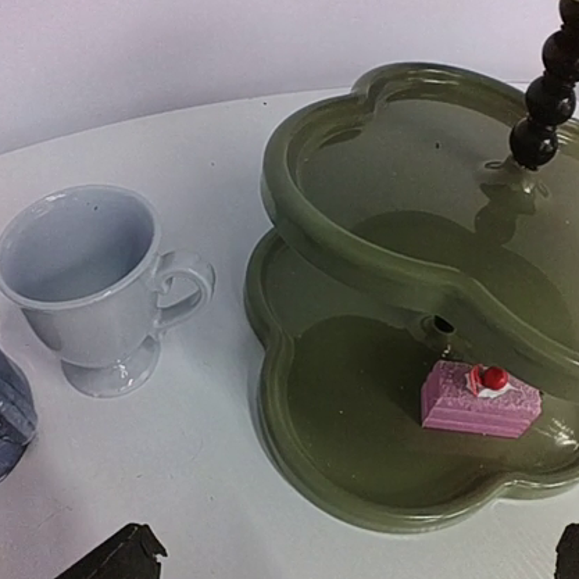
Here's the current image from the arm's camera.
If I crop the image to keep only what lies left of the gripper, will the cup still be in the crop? yes
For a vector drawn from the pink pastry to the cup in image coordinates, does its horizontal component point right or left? left
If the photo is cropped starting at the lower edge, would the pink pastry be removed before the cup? yes
